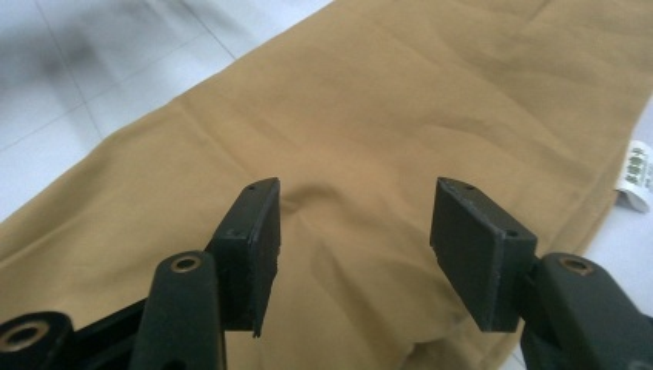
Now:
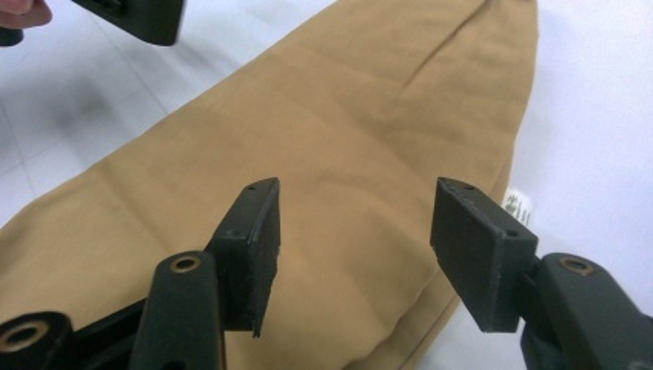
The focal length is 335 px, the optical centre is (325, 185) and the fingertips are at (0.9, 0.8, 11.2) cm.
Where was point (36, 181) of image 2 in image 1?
[99, 121]
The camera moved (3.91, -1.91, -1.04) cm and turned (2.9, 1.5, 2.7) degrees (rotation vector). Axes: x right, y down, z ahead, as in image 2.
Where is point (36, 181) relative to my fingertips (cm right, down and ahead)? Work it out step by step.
Same point in image 1: (99, 121)
Lens distortion: small
Without the rotation = (99, 121) rotated by (-2.9, -1.5, -2.7) degrees = (85, 148)
Parallax in x = 85 − 36 = 49 px
Pixels from centre = 85 − 325 = -240 px
Depth = (focal length × move right − pixels from centre × move ahead) ÷ parallax = (335 × 3.91 − (-240) × (-1.04)) ÷ 49 = (1309.85 − 249.6) ÷ 49 = 1060.25 ÷ 49 = 21.6 cm
Right of the camera ≈ -18.8 cm
Down from the camera ≈ -0.3 cm
From the fingertips = (right, down, depth) − fingertips = (-18.8, -0.3, 21.6) − (0.9, 0.8, 11.2) = (-19.7, -1.1, 10.4) cm
Between the fingers? no
